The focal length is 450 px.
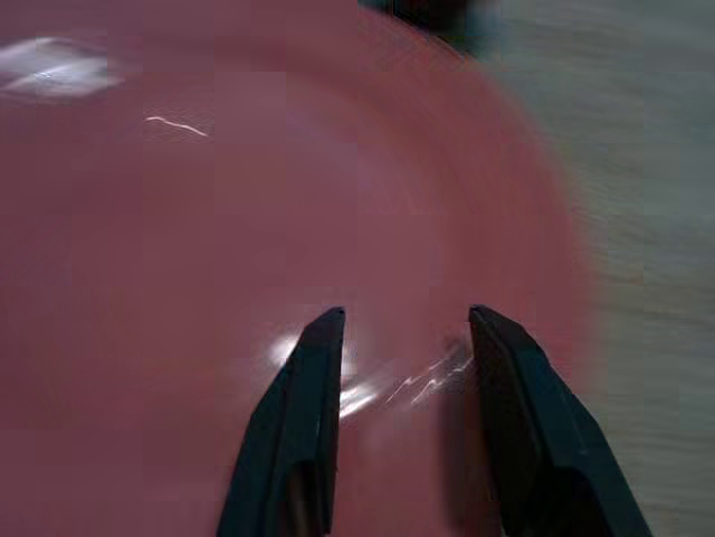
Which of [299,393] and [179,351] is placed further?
[179,351]

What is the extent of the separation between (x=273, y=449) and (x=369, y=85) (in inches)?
5.20

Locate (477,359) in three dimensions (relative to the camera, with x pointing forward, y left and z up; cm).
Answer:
(9.8, -2.6, -2.1)

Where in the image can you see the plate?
[168, 223]

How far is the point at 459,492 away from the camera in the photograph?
3.76 inches

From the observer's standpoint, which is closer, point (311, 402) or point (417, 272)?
point (311, 402)

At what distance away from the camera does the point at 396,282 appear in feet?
0.404

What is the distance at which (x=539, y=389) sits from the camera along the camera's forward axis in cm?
7.5

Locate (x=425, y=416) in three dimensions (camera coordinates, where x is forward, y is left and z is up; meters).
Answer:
(0.101, -0.015, -0.034)

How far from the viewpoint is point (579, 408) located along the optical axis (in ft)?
0.240

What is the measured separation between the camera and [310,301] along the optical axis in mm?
119

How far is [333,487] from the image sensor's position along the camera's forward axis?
0.262ft

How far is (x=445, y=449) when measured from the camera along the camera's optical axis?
0.099m

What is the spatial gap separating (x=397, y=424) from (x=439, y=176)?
82mm

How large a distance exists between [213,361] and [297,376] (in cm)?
3.6

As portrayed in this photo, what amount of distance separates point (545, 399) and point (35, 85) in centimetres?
15.9

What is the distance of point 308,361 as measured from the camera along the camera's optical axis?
0.081m
